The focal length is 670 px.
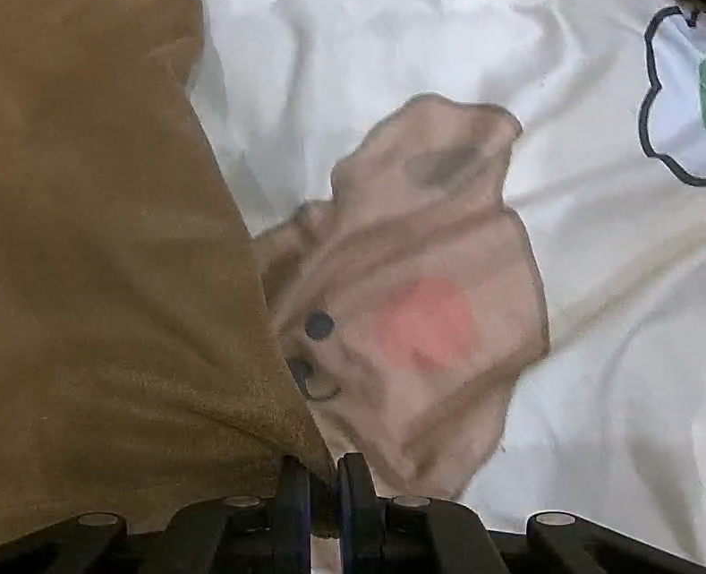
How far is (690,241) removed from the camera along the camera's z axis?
0.24m

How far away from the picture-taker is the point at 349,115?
25.3cm

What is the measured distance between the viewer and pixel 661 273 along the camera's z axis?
9.54 inches

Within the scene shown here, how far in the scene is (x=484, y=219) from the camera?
246 millimetres

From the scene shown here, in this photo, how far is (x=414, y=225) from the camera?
0.803ft

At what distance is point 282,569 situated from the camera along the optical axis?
3.62 inches

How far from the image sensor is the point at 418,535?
9.7 cm

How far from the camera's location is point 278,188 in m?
0.25
